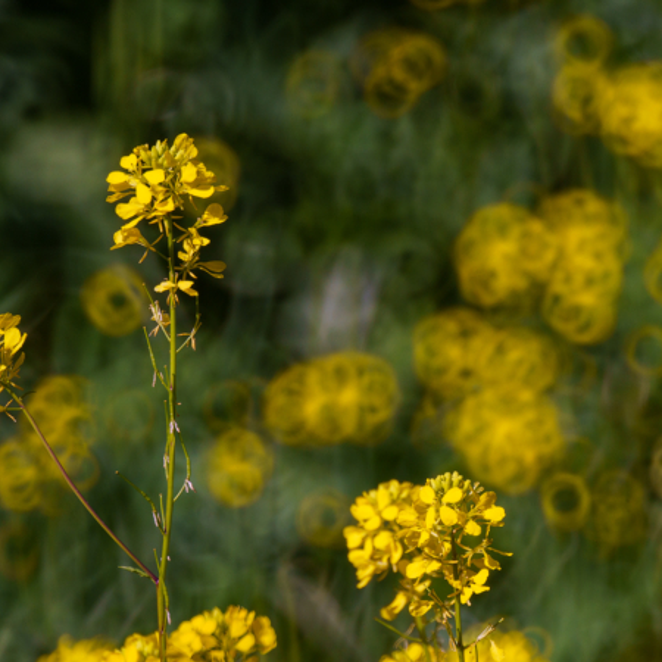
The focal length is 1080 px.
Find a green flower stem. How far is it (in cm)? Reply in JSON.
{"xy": [78, 492], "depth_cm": 38.5}
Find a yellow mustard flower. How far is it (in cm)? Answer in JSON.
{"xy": [452, 534], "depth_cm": 40.5}
